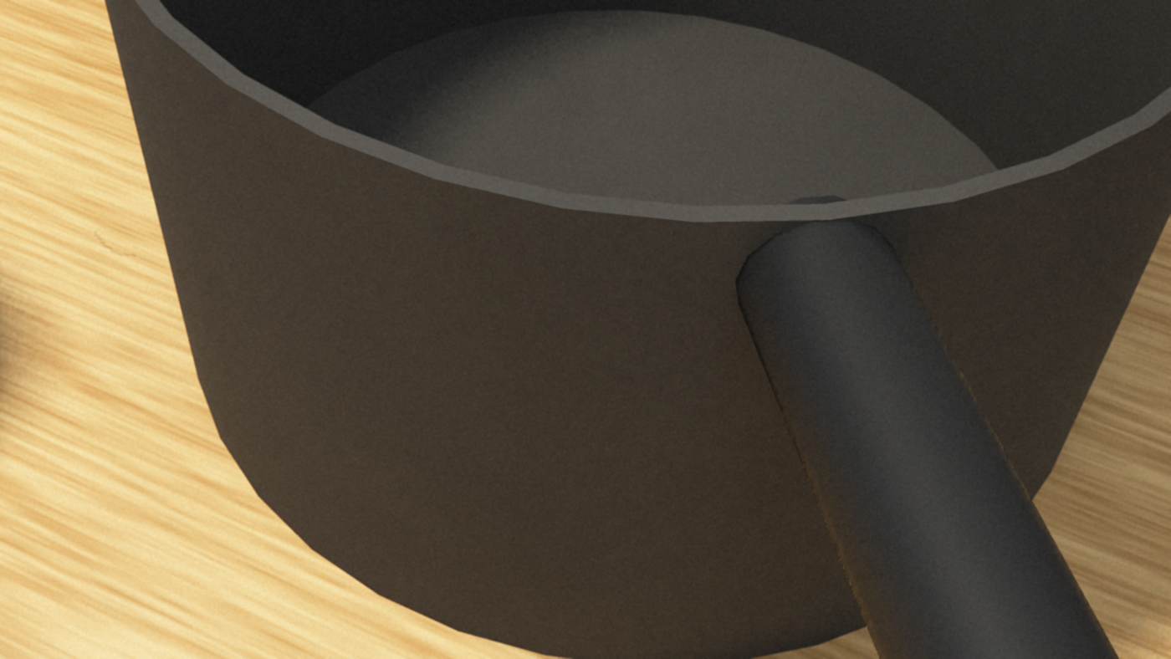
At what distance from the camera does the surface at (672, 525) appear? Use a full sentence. Looking through the camera, the surface at (672, 525) is about 265 millimeters away.
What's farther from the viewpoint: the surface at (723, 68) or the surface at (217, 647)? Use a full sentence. Of the surface at (723, 68) and the surface at (217, 647), the one farther from the camera is the surface at (723, 68).
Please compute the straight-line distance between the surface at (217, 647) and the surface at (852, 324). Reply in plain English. Straight-line distance, the surface at (217, 647) to the surface at (852, 324): 153 millimeters.
